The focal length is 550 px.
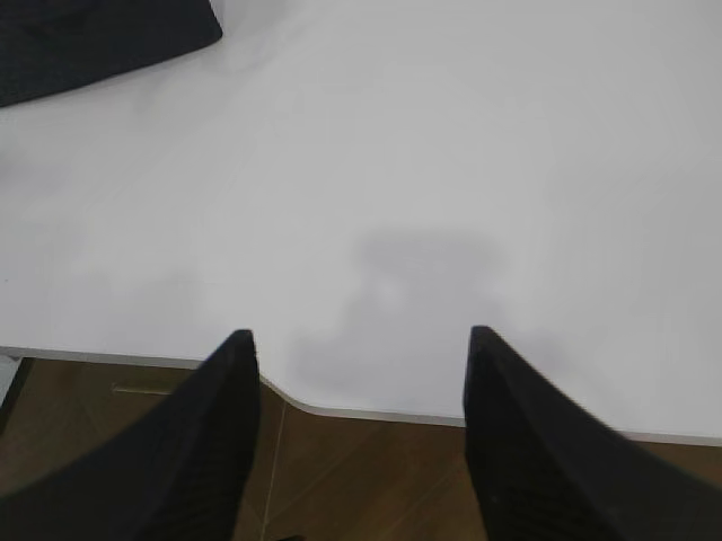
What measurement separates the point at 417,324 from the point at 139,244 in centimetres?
21.1

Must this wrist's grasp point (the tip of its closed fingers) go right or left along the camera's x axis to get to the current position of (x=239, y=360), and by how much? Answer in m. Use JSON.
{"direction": "left", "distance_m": 0.022}

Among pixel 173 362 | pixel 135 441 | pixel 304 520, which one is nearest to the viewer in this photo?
pixel 135 441

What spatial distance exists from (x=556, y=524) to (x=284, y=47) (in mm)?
528

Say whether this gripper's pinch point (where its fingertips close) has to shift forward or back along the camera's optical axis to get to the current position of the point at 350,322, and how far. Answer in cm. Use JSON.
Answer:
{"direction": "forward", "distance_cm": 25.0}

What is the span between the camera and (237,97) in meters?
0.496

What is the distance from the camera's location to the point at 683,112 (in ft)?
1.577

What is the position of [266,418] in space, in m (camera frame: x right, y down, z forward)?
(-0.188, 0.329, 1.078)

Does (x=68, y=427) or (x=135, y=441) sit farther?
(x=68, y=427)

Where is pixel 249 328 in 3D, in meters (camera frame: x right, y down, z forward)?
(-0.076, 0.053, 0.369)

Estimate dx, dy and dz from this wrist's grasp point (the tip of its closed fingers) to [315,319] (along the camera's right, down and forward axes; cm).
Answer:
(-3.1, 2.2, 25.2)

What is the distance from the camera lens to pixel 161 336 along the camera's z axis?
36.6 centimetres

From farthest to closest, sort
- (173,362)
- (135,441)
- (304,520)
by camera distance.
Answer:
(304,520)
(173,362)
(135,441)

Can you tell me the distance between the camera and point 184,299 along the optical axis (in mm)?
382

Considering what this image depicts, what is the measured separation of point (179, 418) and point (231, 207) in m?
0.355

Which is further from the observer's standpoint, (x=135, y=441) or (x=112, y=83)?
(x=112, y=83)

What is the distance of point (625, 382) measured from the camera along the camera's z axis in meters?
0.347

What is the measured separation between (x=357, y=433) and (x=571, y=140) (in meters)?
0.771

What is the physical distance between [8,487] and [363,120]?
1.067 meters

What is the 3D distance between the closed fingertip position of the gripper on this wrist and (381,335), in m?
0.247

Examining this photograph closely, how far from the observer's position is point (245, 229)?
414 mm

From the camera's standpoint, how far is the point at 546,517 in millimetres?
72

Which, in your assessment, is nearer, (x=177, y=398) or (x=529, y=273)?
(x=177, y=398)

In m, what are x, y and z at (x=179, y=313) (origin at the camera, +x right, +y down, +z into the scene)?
(-0.124, 0.043, 0.376)

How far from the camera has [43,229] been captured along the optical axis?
0.415 meters

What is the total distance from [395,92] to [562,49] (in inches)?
6.74

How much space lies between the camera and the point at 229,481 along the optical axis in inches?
3.85
